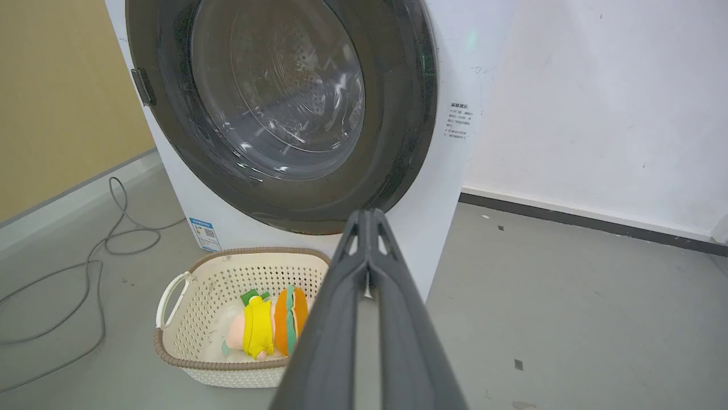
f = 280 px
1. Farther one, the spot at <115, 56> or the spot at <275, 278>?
spot at <115, 56>
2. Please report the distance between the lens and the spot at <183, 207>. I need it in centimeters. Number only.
67.1
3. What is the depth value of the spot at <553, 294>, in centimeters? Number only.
71.4
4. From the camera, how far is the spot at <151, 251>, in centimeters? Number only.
79.0
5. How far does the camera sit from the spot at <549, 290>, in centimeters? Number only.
72.3
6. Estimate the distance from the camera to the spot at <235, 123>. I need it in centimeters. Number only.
51.4
